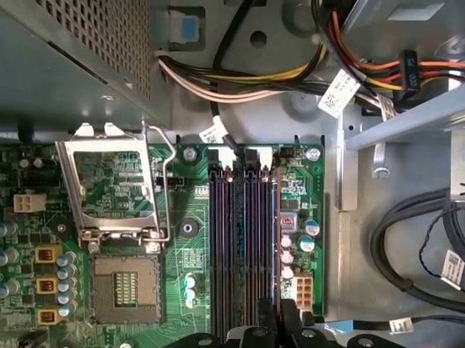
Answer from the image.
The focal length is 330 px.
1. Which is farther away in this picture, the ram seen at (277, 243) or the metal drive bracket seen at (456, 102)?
the ram
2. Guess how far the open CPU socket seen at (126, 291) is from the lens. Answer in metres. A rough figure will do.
approximately 0.20 m
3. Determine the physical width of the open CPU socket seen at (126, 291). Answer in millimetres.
approximately 39 mm
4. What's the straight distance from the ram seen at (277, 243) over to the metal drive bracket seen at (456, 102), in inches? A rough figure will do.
approximately 5 in
